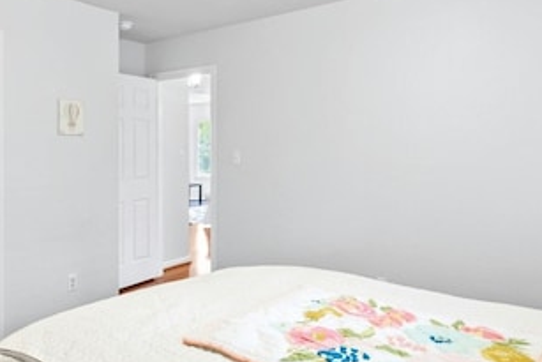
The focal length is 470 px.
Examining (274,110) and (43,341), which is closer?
(43,341)

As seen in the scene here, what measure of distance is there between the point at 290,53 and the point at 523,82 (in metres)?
1.62

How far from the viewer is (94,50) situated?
135 inches

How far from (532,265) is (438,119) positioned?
1017 mm

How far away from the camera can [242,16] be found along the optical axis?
3777 mm

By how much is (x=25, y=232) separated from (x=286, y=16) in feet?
8.33

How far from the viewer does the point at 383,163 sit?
338 centimetres

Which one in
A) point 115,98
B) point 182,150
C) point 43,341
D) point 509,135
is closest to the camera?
point 43,341

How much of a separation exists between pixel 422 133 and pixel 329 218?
3.01ft

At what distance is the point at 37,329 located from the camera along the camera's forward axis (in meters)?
1.60

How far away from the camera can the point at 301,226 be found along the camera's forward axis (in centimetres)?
377

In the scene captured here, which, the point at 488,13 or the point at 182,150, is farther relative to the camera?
the point at 182,150

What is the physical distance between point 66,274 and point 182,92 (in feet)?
8.77

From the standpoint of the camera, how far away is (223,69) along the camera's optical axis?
409 cm

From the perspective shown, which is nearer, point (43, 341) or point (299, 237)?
point (43, 341)

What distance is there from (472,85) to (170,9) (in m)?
2.23

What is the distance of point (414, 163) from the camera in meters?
3.27

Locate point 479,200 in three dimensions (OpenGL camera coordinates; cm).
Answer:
(127, -11, -308)

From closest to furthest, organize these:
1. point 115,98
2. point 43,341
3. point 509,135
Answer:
point 43,341 → point 509,135 → point 115,98

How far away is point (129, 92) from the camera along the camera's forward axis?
4.35 metres

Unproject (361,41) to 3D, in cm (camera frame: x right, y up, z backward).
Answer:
(63, 102, -341)

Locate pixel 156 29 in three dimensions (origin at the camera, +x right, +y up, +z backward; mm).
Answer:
(-1060, 1392, -4095)

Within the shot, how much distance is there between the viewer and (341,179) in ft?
11.7
